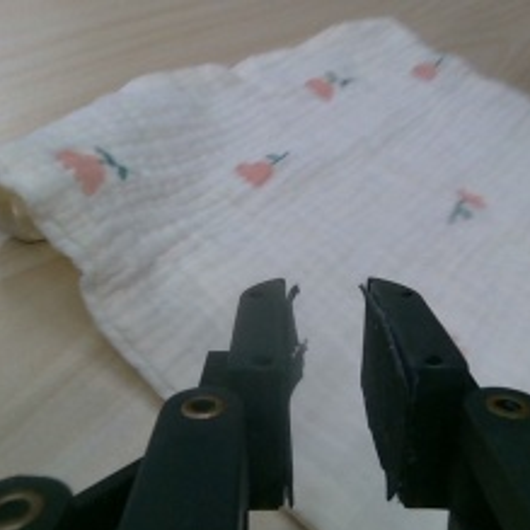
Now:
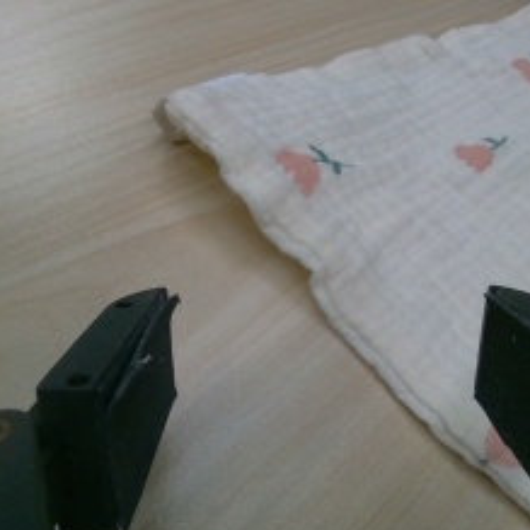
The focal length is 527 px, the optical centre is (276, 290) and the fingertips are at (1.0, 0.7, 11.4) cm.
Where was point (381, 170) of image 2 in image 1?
[164, 183]
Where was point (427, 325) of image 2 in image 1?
[191, 328]
